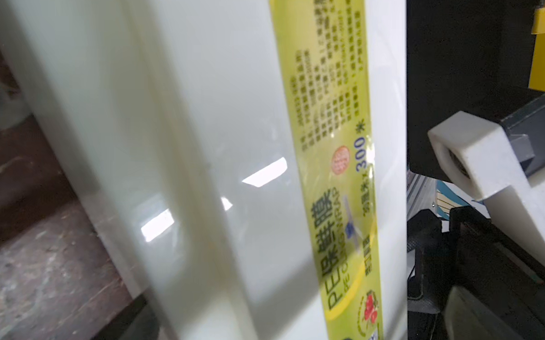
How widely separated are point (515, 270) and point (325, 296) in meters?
0.106

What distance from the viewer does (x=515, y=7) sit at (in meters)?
0.252

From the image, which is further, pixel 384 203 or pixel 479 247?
pixel 479 247

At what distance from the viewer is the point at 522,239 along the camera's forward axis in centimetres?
14.5

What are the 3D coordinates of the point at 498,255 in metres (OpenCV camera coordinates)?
(0.118, 0.041, 0.155)

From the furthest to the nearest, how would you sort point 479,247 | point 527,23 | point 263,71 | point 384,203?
point 527,23 → point 479,247 → point 384,203 → point 263,71

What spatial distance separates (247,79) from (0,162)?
0.306 ft

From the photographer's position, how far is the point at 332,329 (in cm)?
11.5

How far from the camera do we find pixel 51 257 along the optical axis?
0.411ft

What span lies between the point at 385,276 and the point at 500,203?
7.1 centimetres

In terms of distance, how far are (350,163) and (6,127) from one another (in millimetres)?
110

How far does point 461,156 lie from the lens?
125mm

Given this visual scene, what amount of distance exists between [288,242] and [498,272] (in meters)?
0.127

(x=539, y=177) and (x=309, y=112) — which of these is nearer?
(x=309, y=112)

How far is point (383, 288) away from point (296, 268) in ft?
0.193

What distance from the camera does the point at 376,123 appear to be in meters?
0.096

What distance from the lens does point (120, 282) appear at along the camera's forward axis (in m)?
0.148

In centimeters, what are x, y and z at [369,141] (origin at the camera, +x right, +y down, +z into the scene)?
(3.2, -0.9, 9.7)

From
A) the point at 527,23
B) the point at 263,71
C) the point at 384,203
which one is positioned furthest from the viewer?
the point at 527,23

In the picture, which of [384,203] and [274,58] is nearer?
[274,58]

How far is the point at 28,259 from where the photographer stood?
12.0cm

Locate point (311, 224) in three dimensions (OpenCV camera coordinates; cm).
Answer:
(1.2, 1.4, 9.2)

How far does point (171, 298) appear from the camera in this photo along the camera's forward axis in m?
0.087
